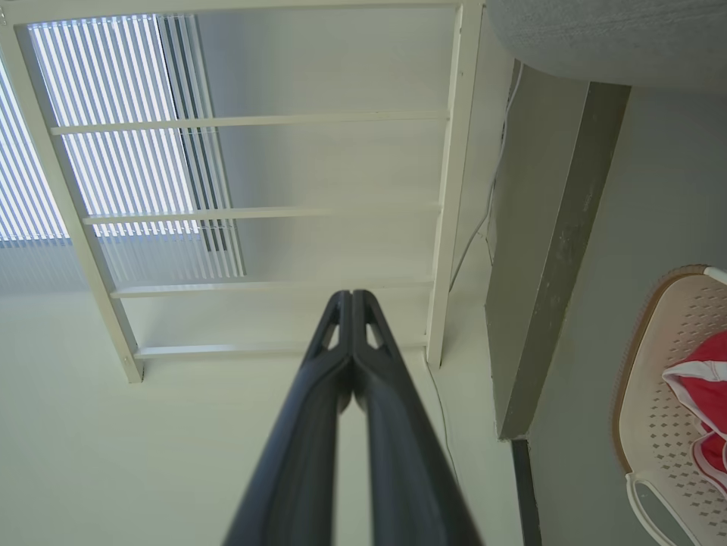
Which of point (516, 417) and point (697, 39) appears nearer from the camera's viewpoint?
point (697, 39)

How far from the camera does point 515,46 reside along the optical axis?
0.376m

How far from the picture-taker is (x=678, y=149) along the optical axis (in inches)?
21.31

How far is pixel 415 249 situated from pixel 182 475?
0.913m

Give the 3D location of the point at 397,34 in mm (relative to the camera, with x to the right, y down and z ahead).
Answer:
(82, -576, 894)

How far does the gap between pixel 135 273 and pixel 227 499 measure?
0.664m

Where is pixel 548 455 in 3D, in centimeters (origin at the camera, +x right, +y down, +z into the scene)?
(45.2, 44.6, 92.7)

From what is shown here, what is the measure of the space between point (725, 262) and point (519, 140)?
1.624 ft

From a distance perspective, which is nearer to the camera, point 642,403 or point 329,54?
point 642,403

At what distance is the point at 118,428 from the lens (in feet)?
3.285

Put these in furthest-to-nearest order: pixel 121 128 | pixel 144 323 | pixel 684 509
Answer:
pixel 144 323
pixel 121 128
pixel 684 509

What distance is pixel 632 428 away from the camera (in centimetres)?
48.4

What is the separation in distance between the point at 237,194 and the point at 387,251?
46.5 cm

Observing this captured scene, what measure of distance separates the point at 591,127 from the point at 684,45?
1.715 ft

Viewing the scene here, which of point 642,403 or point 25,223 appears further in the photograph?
point 25,223

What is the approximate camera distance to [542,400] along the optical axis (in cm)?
94.6

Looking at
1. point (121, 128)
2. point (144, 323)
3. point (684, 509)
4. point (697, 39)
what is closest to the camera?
point (697, 39)

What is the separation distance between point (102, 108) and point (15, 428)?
3.123ft

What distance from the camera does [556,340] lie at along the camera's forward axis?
87.0 centimetres

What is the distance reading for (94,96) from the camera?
0.752 metres

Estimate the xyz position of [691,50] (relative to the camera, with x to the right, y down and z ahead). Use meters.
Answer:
(0.170, -0.116, 0.194)

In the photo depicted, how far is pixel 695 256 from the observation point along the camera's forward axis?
522mm

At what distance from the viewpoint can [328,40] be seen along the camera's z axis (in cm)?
88.9
